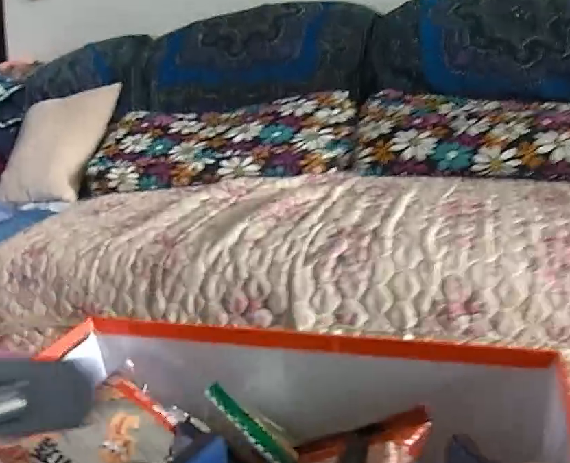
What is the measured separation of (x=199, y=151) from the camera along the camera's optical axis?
1241 millimetres

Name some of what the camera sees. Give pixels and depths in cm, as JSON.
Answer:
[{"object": "orange-rimmed white cardboard box", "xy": [326, 374], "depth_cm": 26.3}]

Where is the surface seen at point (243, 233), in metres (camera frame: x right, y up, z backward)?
(-0.065, -0.003, -0.819)

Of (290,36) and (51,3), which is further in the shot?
(51,3)

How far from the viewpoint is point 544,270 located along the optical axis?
2.061ft

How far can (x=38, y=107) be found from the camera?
1591 mm

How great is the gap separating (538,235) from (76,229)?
0.849 meters

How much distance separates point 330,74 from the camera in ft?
4.430

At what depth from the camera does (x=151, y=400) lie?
261 mm

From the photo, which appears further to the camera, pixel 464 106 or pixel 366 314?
pixel 464 106

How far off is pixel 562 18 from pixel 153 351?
4.405 ft

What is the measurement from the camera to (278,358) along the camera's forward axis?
27.2 centimetres

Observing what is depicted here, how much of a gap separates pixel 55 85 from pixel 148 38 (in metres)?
0.385

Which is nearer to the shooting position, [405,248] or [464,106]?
[405,248]

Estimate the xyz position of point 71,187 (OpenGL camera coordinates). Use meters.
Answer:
(-0.616, 0.145, -1.394)

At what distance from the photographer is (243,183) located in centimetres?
112.0

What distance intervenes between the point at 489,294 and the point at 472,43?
858 millimetres

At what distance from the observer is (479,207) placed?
2.670 feet
